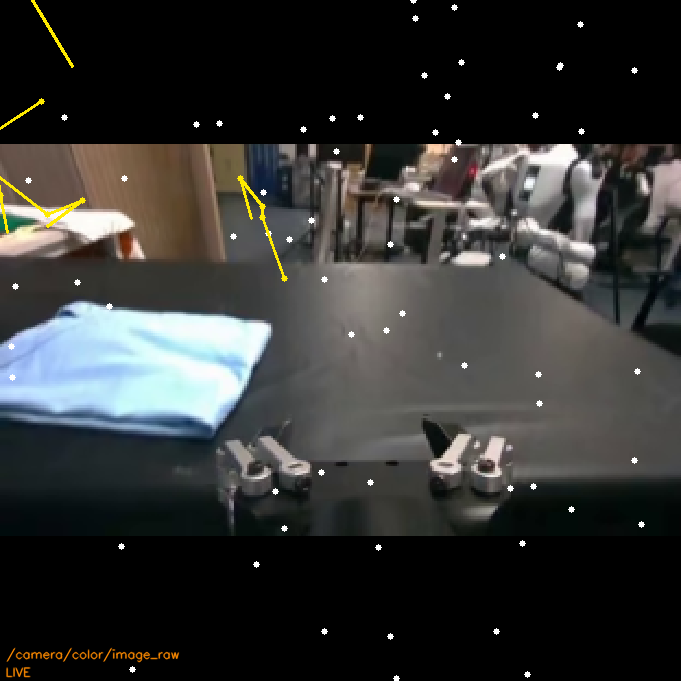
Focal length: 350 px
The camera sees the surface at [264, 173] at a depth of 6.04 m.
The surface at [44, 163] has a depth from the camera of 1.67 m.
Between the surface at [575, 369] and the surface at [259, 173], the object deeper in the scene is the surface at [259, 173].
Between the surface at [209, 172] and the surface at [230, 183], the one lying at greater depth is the surface at [230, 183].
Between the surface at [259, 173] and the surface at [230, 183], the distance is 0.59 m.
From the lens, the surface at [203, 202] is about 1.73 m away.
